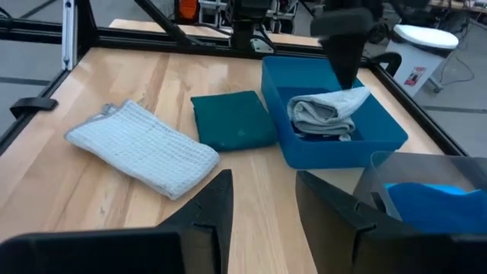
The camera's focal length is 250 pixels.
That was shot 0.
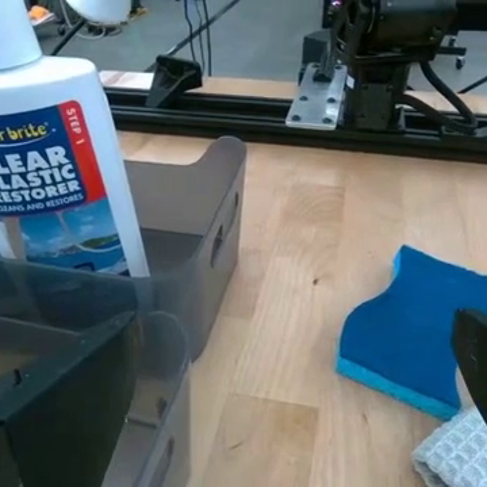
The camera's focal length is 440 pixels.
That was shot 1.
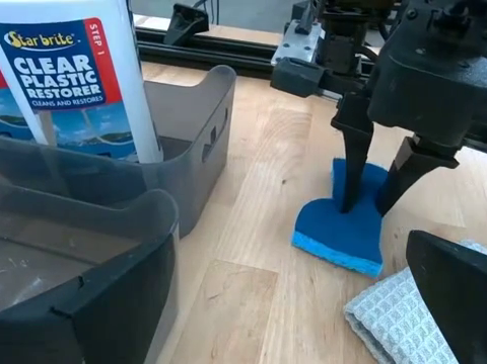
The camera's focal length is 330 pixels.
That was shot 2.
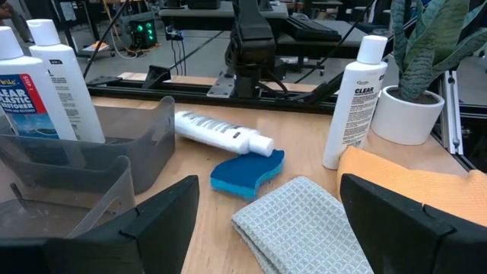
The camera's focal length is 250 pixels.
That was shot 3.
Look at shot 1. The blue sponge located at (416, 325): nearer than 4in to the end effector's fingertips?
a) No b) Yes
a
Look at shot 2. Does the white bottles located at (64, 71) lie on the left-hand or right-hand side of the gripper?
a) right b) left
b
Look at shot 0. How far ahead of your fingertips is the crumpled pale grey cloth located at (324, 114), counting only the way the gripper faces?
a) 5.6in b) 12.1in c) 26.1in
b
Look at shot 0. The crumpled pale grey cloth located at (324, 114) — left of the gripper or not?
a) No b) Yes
a
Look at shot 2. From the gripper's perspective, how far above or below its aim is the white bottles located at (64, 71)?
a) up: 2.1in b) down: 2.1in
a
